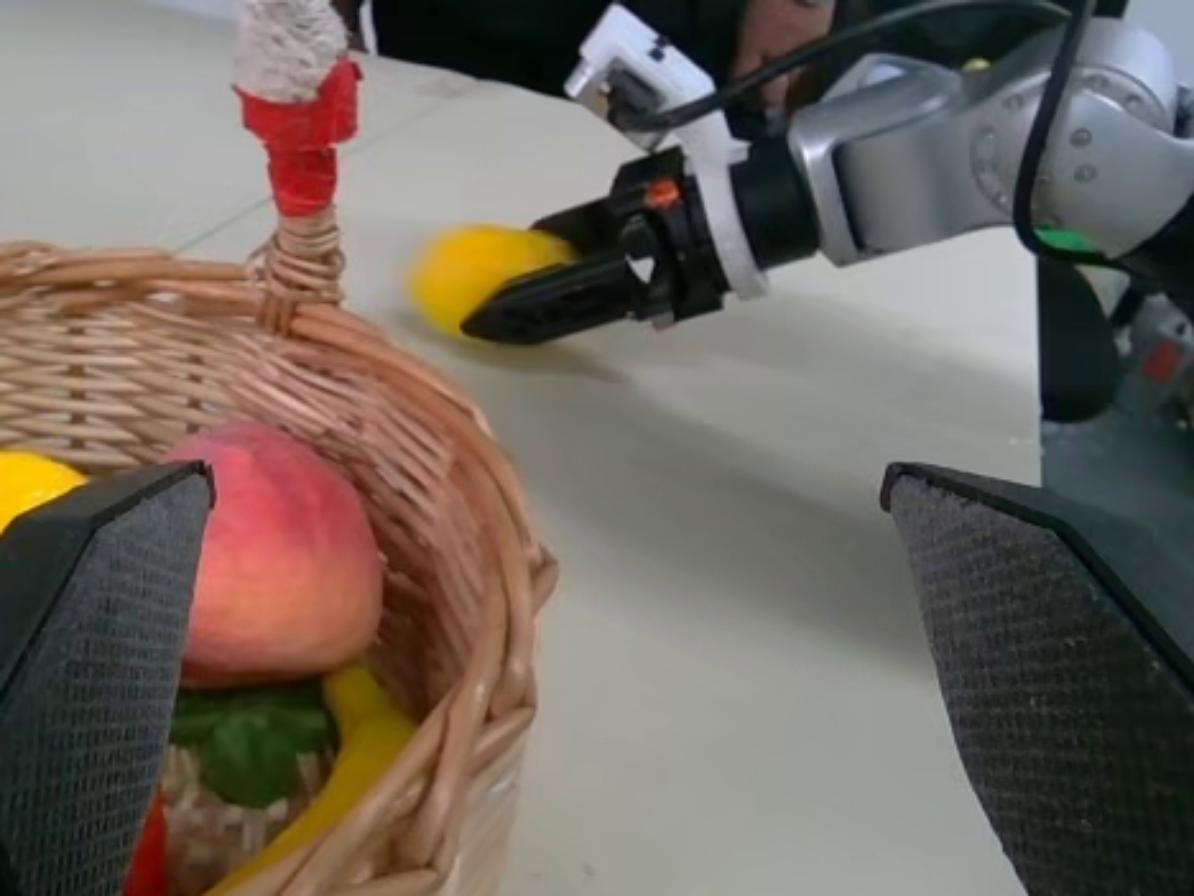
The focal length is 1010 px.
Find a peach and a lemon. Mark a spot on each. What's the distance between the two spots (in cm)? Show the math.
Peach: pixel (287, 601), depth ~ 21.8 cm
Lemon: pixel (468, 264), depth ~ 41.8 cm
Difference across the image ~ 11.3 cm
Depth difference = 41.8 - 21.8 = 20.0 cm
Total distance = sqrt(difference across the image**2 + depth difference**2) = sqrt(11.3**2 + 20.0**2) = 23.0 cm
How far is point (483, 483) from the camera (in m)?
0.200
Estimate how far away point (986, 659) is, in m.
0.085
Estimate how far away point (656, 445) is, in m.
0.381
